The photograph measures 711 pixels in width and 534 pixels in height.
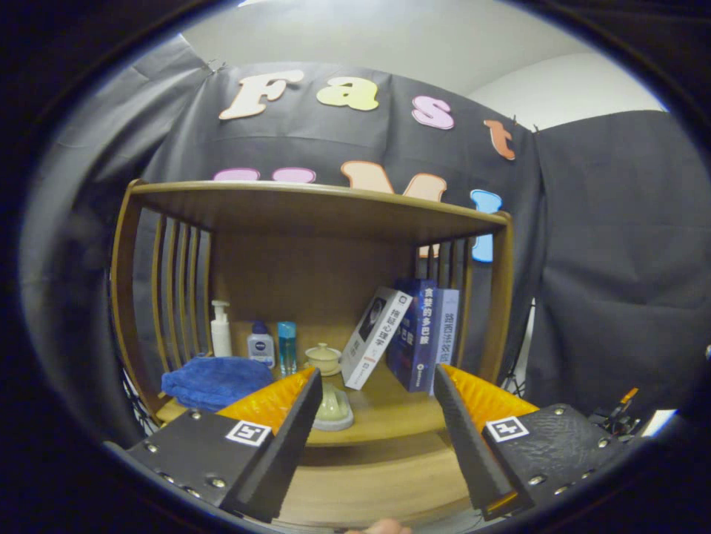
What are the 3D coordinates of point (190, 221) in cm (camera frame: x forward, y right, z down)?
(41.0, -34.4, -11.0)

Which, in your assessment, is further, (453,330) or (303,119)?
(303,119)

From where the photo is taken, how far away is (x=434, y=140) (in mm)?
768

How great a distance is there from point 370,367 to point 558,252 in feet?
3.28

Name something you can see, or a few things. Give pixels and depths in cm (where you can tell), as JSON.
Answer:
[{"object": "wood shelf", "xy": [314, 207], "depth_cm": 33.8}, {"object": "small cream bowl", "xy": [323, 359], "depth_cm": 48.4}, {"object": "blue cloth", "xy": [215, 380], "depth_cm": 31.7}, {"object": "blue bottle", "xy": [286, 348], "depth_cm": 49.8}, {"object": "white pump bottle", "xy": [221, 330], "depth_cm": 47.5}, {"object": "pale wood panel", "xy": [381, 481]}]

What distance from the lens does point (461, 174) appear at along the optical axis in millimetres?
777

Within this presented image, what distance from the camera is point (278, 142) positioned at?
659 mm

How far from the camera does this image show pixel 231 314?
0.56m

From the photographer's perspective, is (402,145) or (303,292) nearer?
(303,292)

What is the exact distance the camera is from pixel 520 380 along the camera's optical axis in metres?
0.89

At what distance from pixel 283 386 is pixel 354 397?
37.0 centimetres

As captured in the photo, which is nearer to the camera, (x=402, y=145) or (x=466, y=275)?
(x=466, y=275)

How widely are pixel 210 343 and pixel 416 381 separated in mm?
486

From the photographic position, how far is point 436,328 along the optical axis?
415 millimetres

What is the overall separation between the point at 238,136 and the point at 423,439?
1.01m

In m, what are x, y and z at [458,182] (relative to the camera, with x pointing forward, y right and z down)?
(0.769, 0.362, -0.353)

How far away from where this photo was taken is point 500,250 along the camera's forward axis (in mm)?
332

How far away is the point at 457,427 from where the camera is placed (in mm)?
77
